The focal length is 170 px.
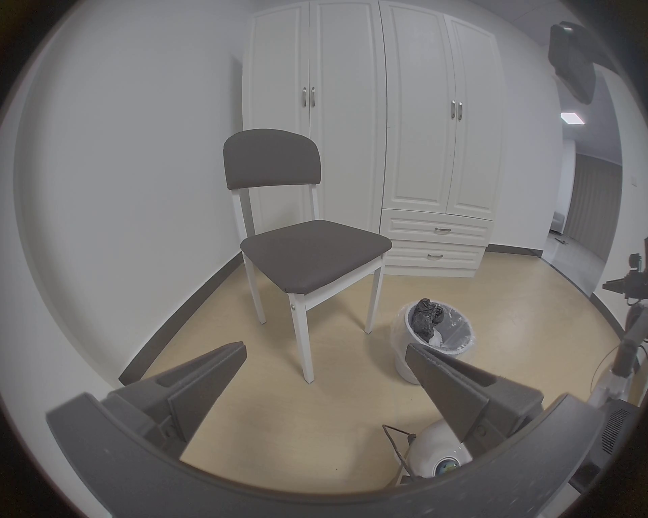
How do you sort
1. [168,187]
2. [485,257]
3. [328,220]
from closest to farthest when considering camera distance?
[168,187] < [328,220] < [485,257]

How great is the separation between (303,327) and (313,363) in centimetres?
30.9

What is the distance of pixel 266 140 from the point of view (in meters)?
0.512

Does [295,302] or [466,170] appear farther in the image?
[466,170]

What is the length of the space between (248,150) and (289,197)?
1.636ft

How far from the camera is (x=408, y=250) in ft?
3.420

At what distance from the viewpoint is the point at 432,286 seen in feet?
3.319

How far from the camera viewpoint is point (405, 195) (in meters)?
0.891

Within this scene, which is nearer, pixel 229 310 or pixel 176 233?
pixel 176 233

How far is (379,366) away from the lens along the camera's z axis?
58.3cm

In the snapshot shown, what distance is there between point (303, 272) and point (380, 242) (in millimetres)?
272

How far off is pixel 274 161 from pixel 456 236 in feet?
3.608

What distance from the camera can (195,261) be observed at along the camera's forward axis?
0.845m

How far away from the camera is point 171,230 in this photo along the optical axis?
670 millimetres

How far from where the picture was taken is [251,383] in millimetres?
516

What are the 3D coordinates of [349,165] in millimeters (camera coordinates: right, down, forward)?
(138, -503, 861)

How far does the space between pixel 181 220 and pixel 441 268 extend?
1593 millimetres

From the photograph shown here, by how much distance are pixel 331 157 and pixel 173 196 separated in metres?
0.833

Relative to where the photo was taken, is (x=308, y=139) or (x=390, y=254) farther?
(x=390, y=254)

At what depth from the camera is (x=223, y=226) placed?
3.505 feet

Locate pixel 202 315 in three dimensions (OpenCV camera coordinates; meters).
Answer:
(-0.655, 0.301, 0.805)

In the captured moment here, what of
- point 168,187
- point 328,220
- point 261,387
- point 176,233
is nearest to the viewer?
point 261,387

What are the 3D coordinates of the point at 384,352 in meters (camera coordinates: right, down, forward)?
(0.247, 0.376, 0.637)
